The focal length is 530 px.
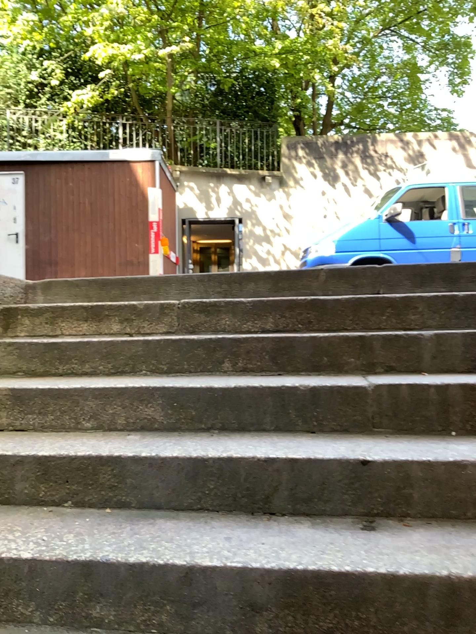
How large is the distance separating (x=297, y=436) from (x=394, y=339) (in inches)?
25.5

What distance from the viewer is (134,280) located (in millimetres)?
2865

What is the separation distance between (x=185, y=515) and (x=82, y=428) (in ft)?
2.00

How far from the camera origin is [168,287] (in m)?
2.80

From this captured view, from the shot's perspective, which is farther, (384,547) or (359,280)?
(359,280)

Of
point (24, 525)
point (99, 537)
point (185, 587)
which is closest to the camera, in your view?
point (185, 587)

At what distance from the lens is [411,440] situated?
168 cm

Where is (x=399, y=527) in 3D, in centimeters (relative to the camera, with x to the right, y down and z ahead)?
(43, 57, 142)

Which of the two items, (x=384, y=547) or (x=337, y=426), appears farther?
(x=337, y=426)

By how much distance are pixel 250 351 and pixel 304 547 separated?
3.41 feet

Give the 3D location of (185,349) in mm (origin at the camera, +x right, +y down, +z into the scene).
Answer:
(-228, 147, 2287)

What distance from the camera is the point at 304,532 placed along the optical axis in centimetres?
138

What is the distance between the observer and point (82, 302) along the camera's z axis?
2.69 m

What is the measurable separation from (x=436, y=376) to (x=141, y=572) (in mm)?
1177

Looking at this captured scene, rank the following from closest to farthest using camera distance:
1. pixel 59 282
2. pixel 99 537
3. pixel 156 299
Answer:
pixel 99 537 < pixel 156 299 < pixel 59 282

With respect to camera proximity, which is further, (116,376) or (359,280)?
(359,280)

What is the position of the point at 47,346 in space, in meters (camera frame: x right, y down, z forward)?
(-0.86, 0.14, 2.37)

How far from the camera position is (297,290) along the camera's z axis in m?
2.74

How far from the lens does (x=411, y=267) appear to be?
267 centimetres

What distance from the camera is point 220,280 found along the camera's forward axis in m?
2.84

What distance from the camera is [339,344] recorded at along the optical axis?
7.12 ft

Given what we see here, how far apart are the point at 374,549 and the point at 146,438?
0.84 m

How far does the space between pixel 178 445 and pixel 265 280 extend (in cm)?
133
